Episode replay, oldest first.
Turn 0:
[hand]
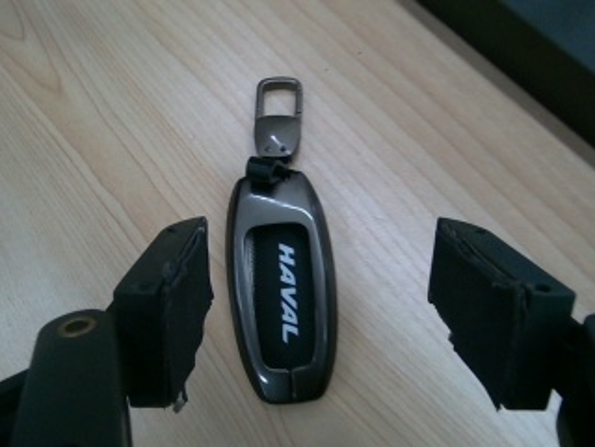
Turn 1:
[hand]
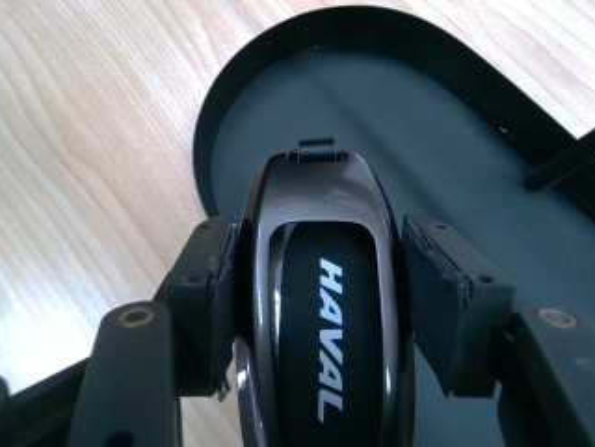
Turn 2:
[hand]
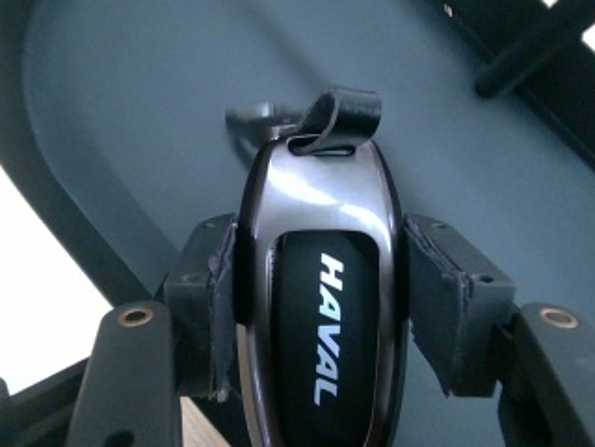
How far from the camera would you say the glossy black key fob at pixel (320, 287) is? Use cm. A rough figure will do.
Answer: 8 cm.
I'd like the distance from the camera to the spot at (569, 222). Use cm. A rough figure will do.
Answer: 14 cm.
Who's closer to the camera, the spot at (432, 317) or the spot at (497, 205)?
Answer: The spot at (432, 317).
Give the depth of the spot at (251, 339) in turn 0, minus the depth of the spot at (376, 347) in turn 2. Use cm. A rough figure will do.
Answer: 7 cm.
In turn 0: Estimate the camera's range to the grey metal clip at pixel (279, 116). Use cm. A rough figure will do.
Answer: 18 cm.
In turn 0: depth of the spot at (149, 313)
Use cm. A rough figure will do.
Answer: 7 cm.
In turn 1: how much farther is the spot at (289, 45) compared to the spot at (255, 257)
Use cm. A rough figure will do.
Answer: 14 cm.
